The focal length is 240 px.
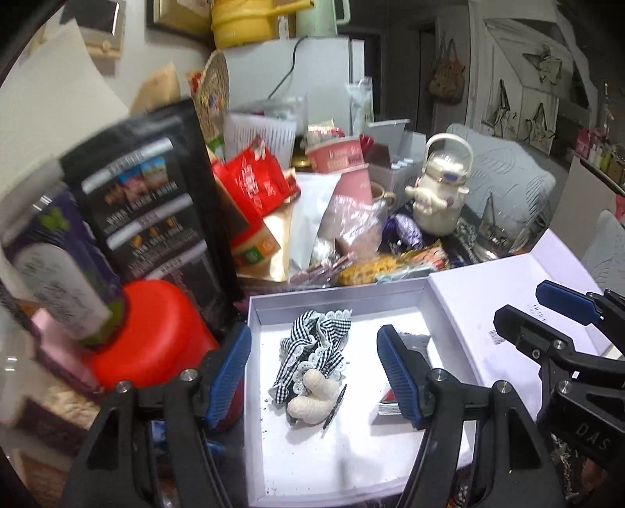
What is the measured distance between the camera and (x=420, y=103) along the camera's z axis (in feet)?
7.16

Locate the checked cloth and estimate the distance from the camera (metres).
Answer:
(315, 344), 0.226 metres

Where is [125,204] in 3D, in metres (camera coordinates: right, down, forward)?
(-0.152, -0.049, 0.148)

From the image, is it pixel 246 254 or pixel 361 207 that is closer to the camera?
pixel 246 254

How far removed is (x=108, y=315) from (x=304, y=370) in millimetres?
163

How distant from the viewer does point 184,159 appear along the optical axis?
171 millimetres

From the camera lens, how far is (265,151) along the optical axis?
0.34 m

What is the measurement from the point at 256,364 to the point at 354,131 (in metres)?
0.45

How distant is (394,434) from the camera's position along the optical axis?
0.19m

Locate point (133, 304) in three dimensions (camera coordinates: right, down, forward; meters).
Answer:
(-0.127, 0.029, 0.135)

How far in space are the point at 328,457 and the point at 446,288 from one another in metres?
0.23

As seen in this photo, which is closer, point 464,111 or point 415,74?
point 464,111

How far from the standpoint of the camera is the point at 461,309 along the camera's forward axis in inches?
9.04

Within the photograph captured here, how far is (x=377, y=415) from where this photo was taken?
0.680ft

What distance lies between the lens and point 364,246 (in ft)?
1.00

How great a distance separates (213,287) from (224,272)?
2.2cm

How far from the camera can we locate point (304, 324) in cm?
24.1

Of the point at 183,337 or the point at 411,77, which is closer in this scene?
the point at 183,337
